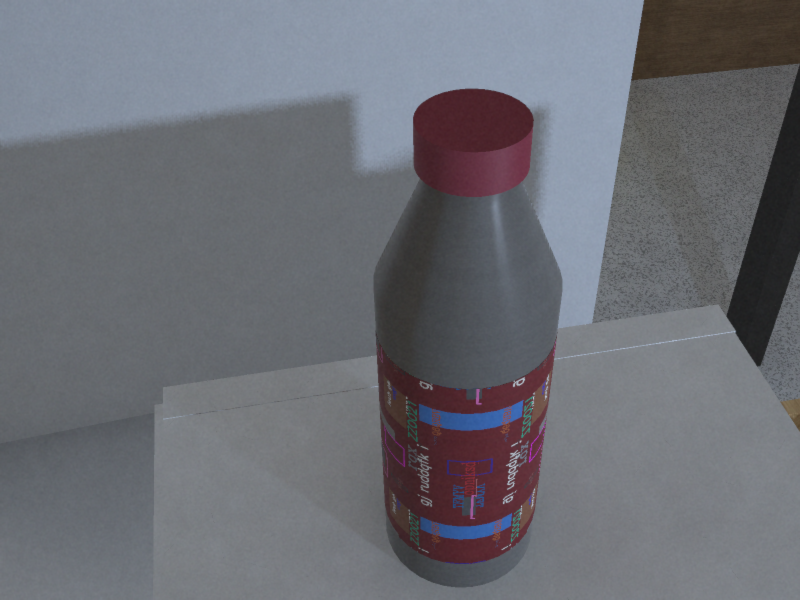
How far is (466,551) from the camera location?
1.030 feet

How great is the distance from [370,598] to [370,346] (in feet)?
1.504

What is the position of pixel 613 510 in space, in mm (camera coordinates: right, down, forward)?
(80, 79, 351)

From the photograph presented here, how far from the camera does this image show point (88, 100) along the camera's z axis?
578mm

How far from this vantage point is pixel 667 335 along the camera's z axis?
419 mm

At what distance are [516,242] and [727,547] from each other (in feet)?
0.547

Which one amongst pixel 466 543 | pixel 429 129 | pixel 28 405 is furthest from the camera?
pixel 28 405

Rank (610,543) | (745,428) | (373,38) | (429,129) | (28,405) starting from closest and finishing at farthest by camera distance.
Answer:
1. (429,129)
2. (610,543)
3. (745,428)
4. (373,38)
5. (28,405)

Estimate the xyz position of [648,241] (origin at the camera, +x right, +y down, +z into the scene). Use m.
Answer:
(0.571, -0.134, 2.155)

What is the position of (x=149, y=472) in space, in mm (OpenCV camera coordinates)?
(-193, 133, 723)

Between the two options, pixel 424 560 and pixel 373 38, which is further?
pixel 373 38

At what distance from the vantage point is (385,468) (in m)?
0.314

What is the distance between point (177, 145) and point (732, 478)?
40.9 centimetres

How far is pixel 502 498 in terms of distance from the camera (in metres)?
0.298

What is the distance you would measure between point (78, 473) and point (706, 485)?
520 mm

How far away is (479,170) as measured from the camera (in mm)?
226

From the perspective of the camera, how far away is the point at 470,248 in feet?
0.785

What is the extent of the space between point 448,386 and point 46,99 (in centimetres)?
41.2

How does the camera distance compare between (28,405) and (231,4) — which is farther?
(28,405)

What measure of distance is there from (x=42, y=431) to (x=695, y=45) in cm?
236.3

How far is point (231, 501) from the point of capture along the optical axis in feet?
1.175

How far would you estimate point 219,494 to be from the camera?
36.1 cm
